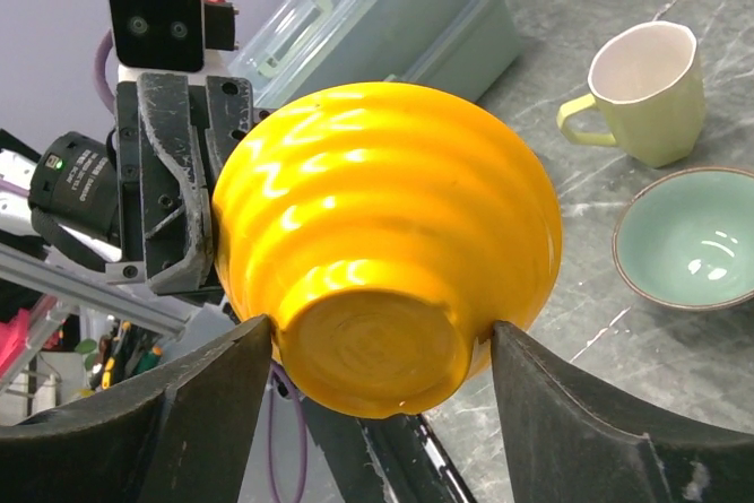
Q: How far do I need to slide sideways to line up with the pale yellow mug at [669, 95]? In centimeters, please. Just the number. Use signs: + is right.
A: 21.8
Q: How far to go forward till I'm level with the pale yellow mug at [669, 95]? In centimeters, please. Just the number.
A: 26.9
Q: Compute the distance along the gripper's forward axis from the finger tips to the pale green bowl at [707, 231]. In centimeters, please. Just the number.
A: 19.5
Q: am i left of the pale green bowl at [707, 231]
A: yes
